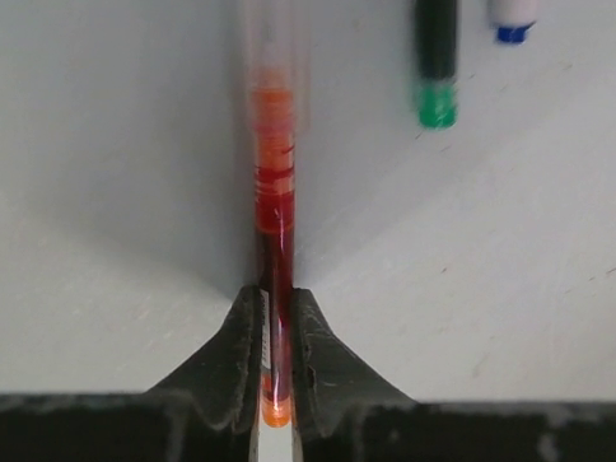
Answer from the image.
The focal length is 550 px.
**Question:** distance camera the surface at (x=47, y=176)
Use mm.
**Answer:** 114

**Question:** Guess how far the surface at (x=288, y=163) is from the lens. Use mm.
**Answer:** 129

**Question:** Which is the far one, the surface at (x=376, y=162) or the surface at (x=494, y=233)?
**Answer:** surface at (x=494, y=233)

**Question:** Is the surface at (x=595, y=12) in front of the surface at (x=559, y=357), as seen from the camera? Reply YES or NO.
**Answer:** YES

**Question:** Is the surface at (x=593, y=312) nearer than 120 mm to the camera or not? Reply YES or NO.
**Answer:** NO

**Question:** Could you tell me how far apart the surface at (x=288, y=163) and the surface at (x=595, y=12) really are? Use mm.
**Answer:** 88

